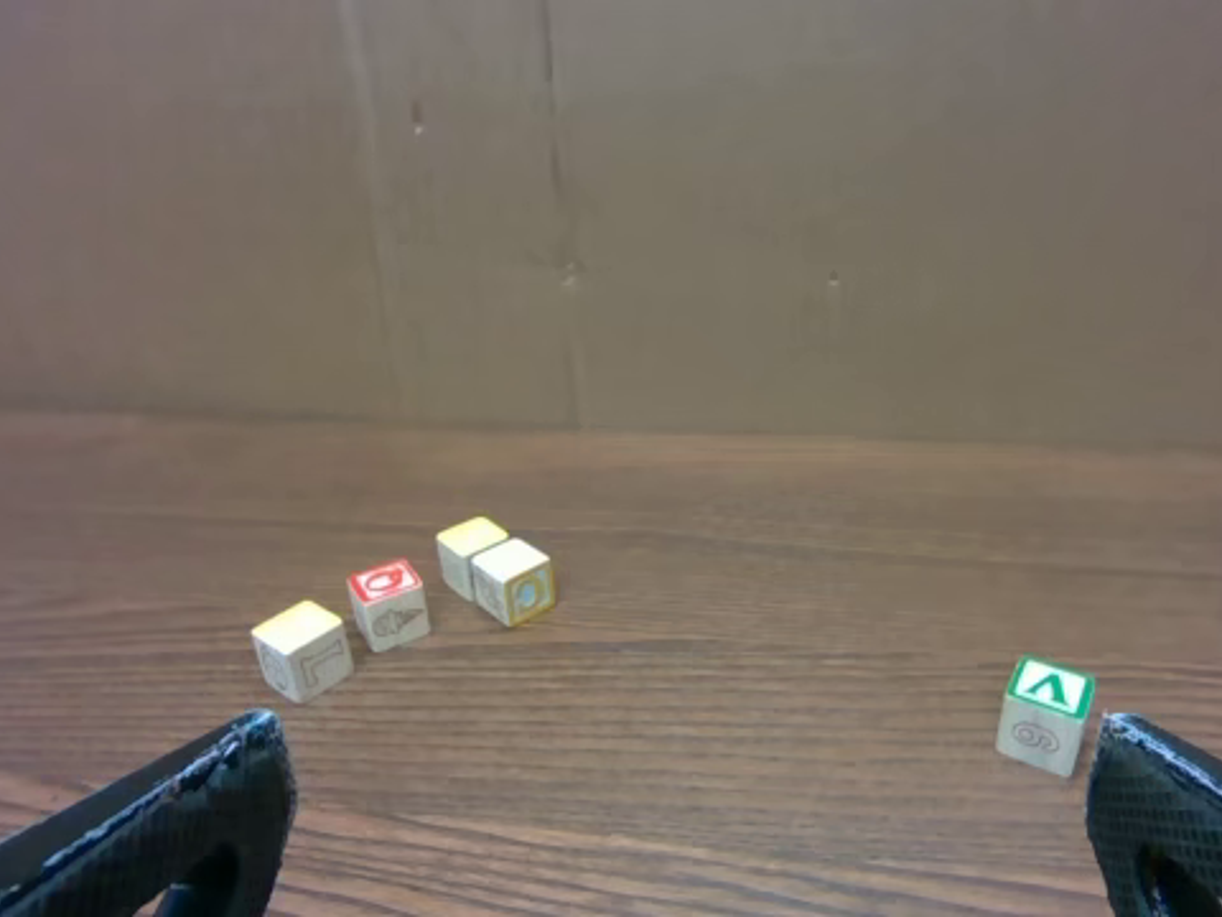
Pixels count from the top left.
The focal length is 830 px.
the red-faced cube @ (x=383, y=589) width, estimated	3.4 cm
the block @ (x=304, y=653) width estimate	4.1 cm
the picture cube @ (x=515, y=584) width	4.3 cm
